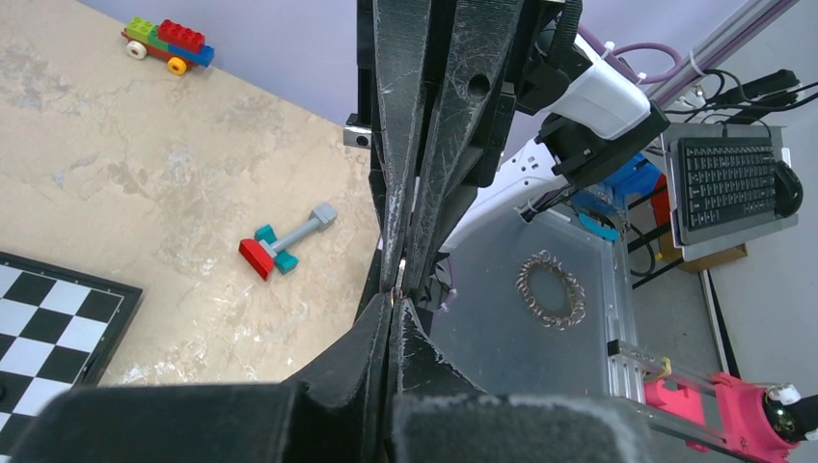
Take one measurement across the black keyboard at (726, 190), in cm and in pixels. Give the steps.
Actual size ≈ 12.7 cm
Edge pixels: (726, 138), (727, 221)
Apparent size = √((727 − 726)² + (221 − 138)²) = 83 px
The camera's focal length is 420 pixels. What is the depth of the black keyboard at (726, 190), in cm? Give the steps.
Depth = focal length × actual size ÷ apparent size = 420 × 12.7 ÷ 83 = 64.3 cm
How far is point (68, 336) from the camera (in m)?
0.468
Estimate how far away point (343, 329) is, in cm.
63.2
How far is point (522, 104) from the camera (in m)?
0.282
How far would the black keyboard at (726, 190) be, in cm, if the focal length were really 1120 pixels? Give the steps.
Depth = focal length × actual size ÷ apparent size = 1120 × 12.7 ÷ 83 = 171.4 cm
